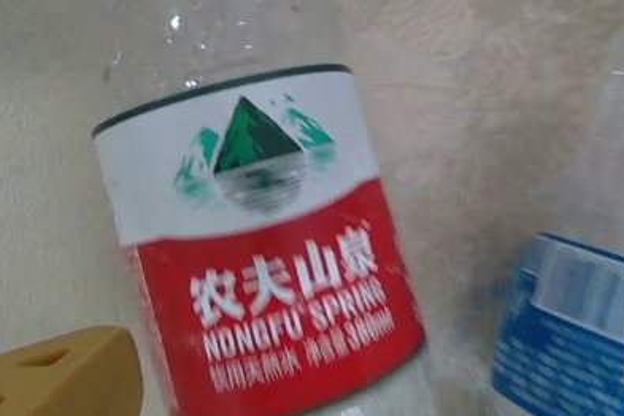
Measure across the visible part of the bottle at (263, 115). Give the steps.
Physical span: about 5.6 cm
Endpoints: (100, 161), (354, 90)
Span in the image = sqrt((354 - 100)^2 + (161 - 90)^2) = 264 px
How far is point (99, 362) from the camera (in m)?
0.083
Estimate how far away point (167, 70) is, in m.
0.123
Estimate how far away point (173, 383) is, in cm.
12.4
